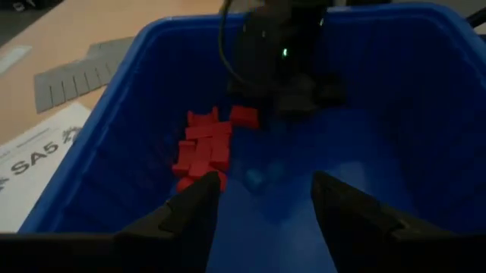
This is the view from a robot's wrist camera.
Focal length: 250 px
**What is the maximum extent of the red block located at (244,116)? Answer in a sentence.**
At its longest, the red block located at (244,116) measures roughly 2.1in.

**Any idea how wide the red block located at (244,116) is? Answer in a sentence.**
The width across the red block located at (244,116) works out to 1.4in.

